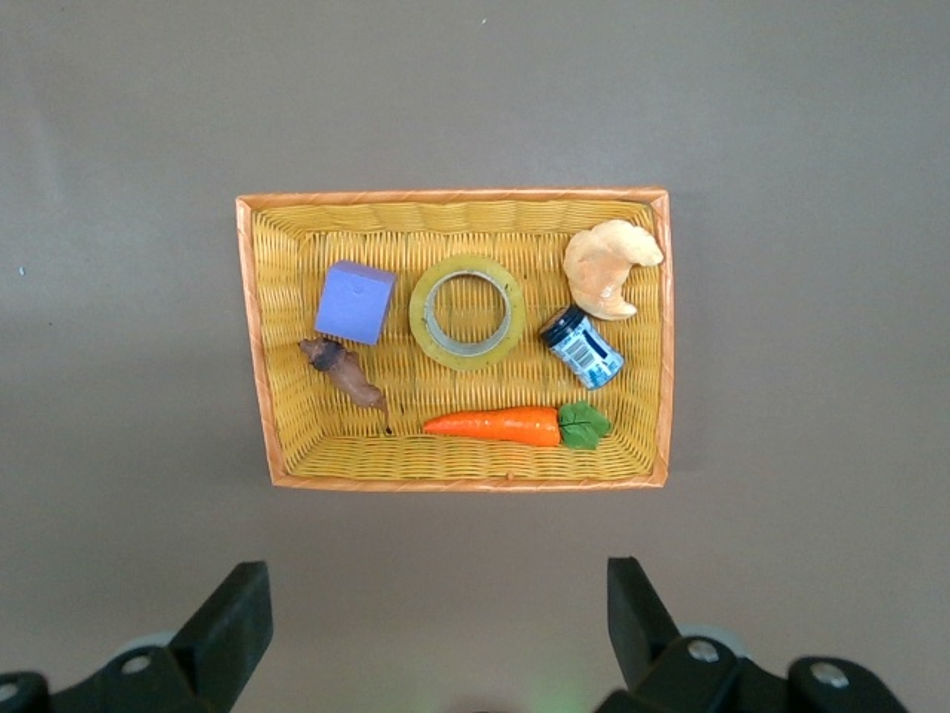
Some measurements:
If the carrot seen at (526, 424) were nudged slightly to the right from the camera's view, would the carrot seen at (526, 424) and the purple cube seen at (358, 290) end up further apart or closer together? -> Further apart
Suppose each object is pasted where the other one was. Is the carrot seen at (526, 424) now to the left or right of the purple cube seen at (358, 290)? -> Left
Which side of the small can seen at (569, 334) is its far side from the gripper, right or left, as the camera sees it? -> Right
